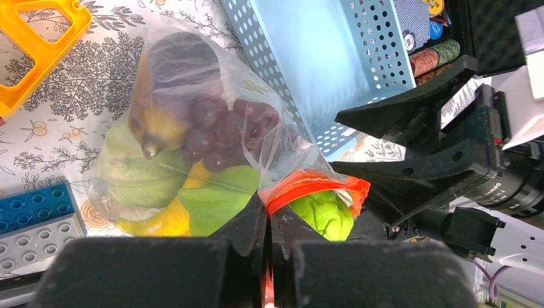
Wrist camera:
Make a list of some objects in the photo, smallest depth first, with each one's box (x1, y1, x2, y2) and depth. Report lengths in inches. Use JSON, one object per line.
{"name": "yellow plastic frame", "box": [0, 0, 92, 119], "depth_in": 10.0}
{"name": "blue building block", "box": [0, 194, 38, 234], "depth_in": 10.3}
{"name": "blue building block", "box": [26, 184, 75, 223], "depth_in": 10.8}
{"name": "blue plastic basket", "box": [222, 0, 416, 161], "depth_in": 17.1}

